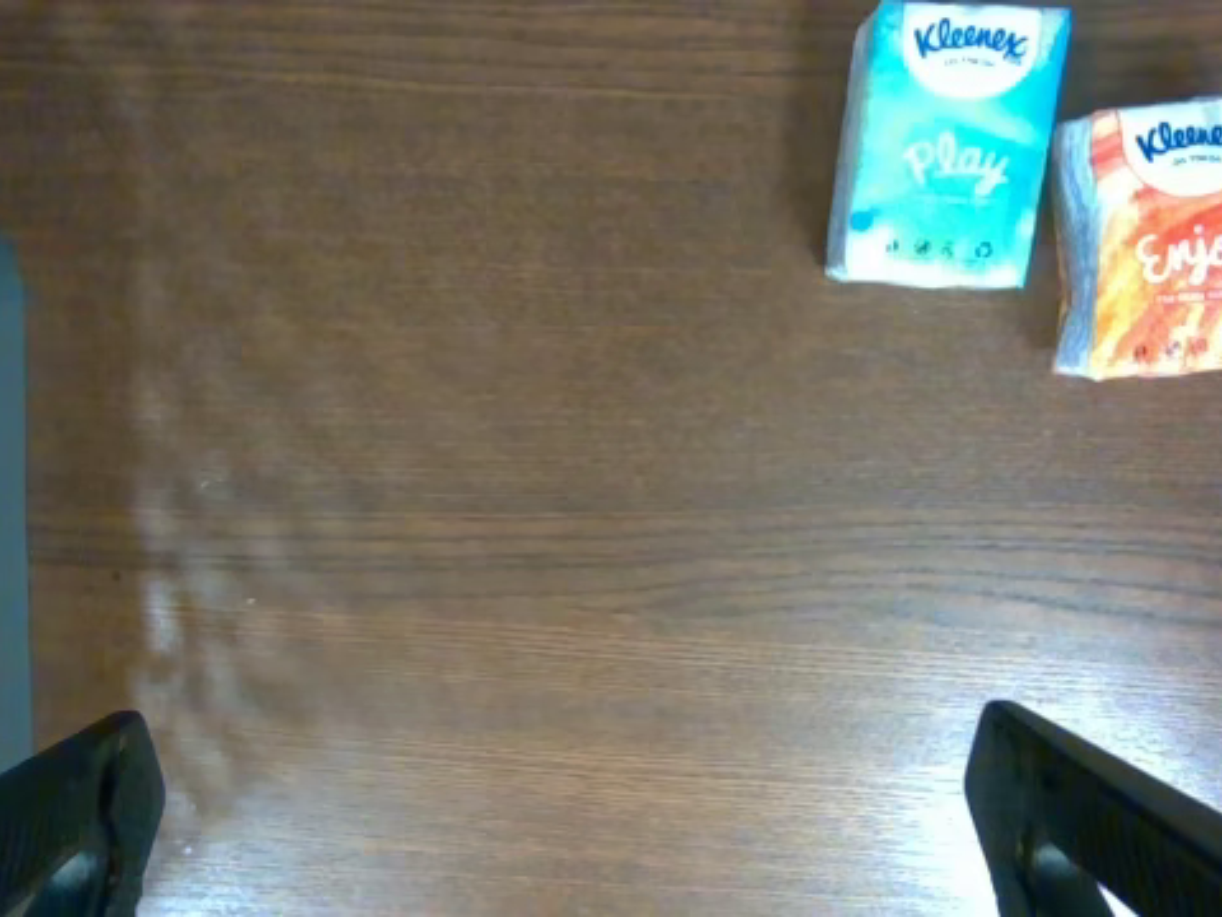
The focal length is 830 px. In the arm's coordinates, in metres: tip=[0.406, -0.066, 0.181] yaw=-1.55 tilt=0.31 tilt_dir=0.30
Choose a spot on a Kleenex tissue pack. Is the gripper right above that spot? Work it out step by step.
Kleenex tissue pack: pixel (955, 64)
Spot straight below the gripper: (616, 470)
Offset right in the picture ≈ 0.092 m
Offset up in the picture ≈ 0.122 m
Picture right, in the arm's axes = (cos(yaw), sin(yaw)) = (cos(-1.55), sin(-1.55)) = (0.021, -1.000)
Picture up, in the arm's axes = (-sin(yaw), cos(yaw)) = (1.000, 0.021)
Move = offset right * picture right + offset up * picture up = 0.092 * (0.021, -1.000) + 0.122 * (1.000, 0.021) = (0.124, -0.089) m
Target = tip + move = (0.406, -0.066) + (0.124, -0.089) = (0.530, -0.155) m
Distance to move = sqrt(0.124^2 + (-0.089)^2) = 0.153 m
Lined up (within 0.02 m)? 0.153 >= 0.02, so no
